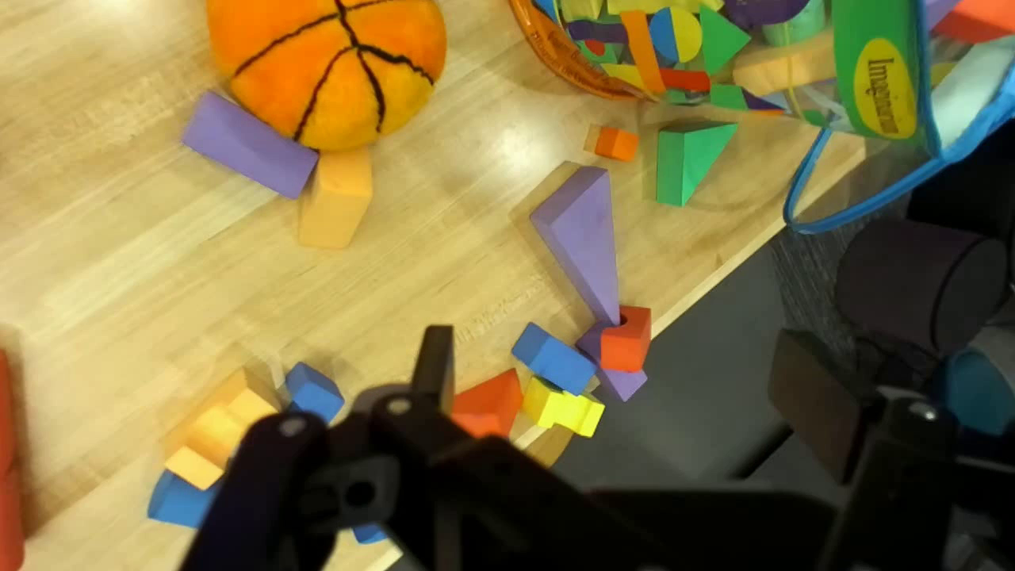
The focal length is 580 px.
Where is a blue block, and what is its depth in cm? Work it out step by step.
Pixel: (555, 362)
Edge pixels: (518, 338), (588, 383)
Apparent span = sqrt((588 - 518)**2 + (383 - 338)**2) = 83 px
Physical span ~ 7.9 cm
Distance from the camera = focal length * physical span / apparent span = 580 * 7.9 / 83 = 55.2 cm
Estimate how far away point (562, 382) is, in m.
0.548
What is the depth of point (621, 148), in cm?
52.8
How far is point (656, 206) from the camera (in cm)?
59.5
